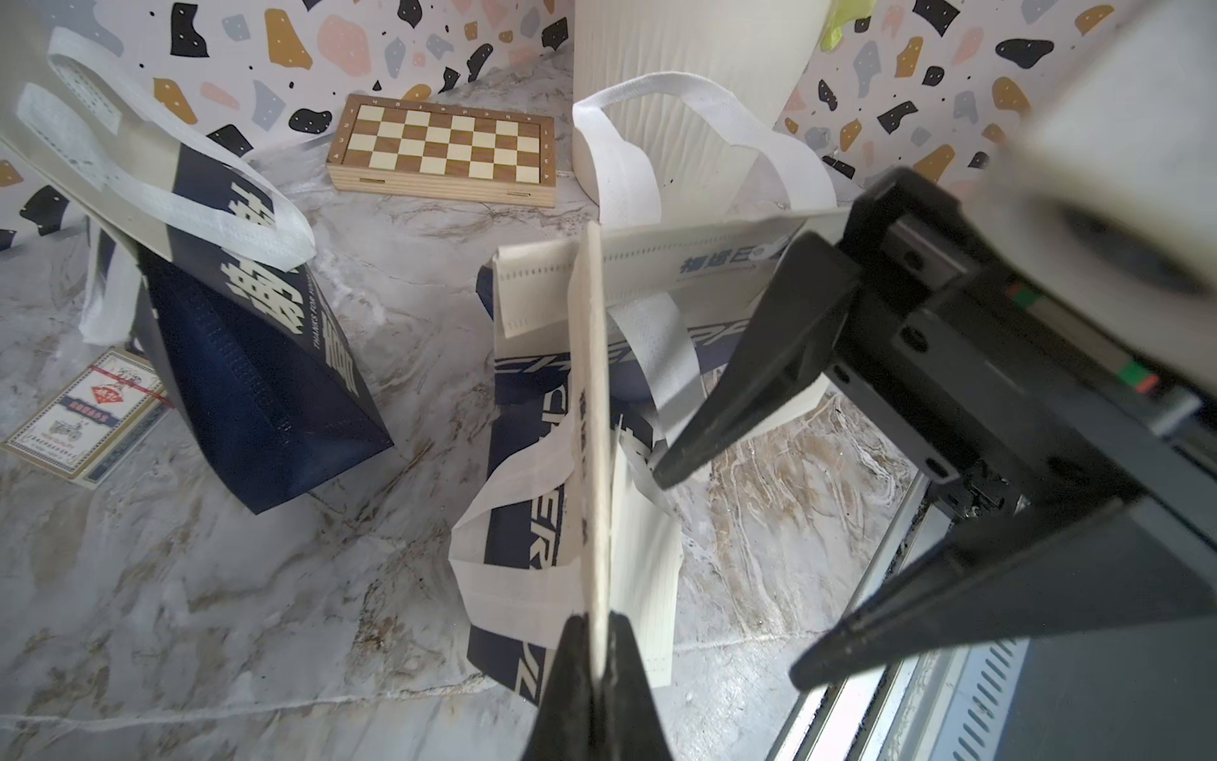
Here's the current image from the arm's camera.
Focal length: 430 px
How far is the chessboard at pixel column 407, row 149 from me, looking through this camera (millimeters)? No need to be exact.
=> 462
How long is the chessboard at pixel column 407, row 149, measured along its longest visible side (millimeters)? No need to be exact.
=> 234
